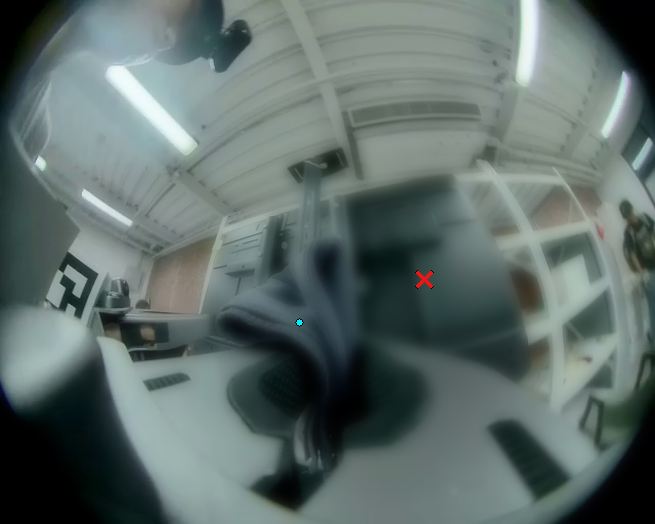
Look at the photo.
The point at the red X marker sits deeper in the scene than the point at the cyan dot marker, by 0.286 m.
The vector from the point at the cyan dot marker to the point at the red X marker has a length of 0.378 m.
